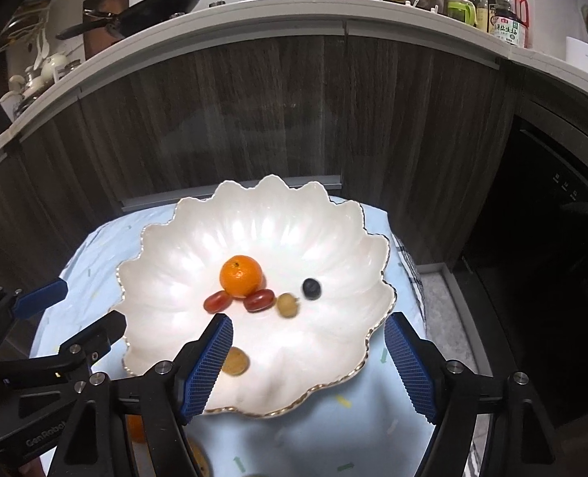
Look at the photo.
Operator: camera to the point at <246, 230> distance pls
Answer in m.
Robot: I'd estimate 0.327 metres.
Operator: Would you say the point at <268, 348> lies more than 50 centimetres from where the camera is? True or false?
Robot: false
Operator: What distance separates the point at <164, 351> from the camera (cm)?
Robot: Close to 20.7 centimetres.
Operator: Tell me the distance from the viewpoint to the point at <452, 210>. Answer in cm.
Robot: 60.5 centimetres.
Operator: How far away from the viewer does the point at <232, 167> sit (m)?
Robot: It's 0.522 metres away.
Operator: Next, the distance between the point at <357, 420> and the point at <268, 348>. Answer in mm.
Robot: Around 107 millimetres, point to point.
